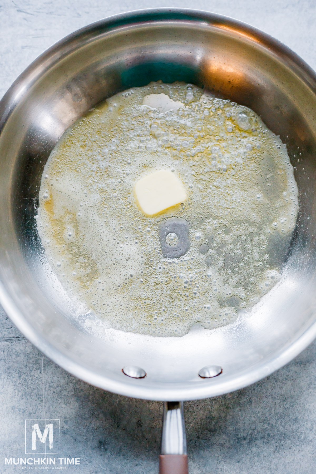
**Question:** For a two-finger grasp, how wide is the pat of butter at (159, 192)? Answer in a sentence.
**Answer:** Width-wise, the pat of butter at (159, 192) comes in at 3.6 centimeters.

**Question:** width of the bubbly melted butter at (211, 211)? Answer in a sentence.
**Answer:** The bubbly melted butter at (211, 211) is roughly 20.3 centimeters across.

